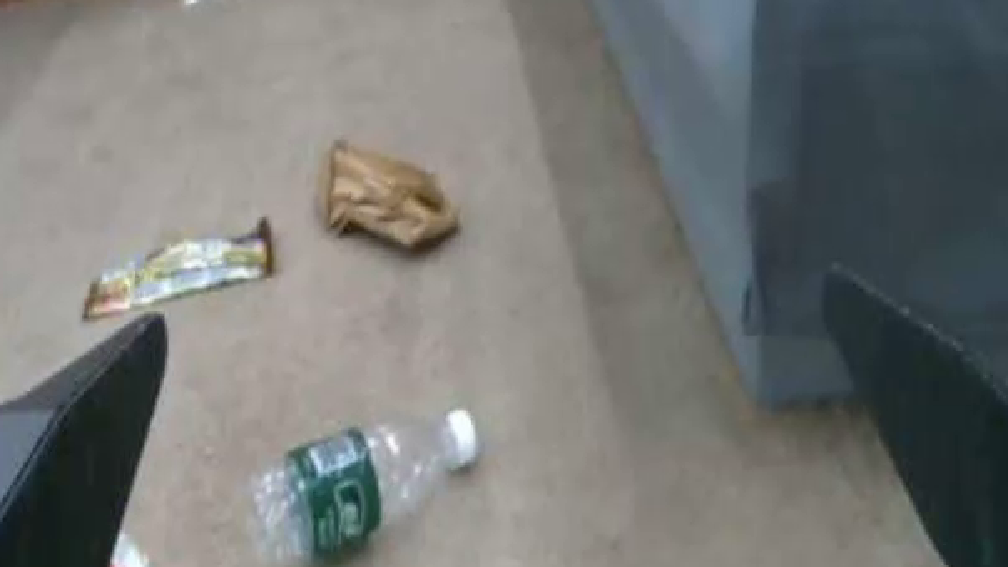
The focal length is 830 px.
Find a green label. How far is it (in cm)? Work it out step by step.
Position in the image: (340, 487)
Edges: (305, 503), (376, 485)
Apparent size = √((376 − 305)² + (503 − 485)²) = 73 px
Physical size ≈ 5.1 cm
Distance from the camera = focal length × physical size ÷ apparent size = 830 × 5.1 ÷ 73 = 58.0 cm
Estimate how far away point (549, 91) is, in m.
1.102
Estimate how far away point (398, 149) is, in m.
1.041
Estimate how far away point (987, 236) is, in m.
0.517
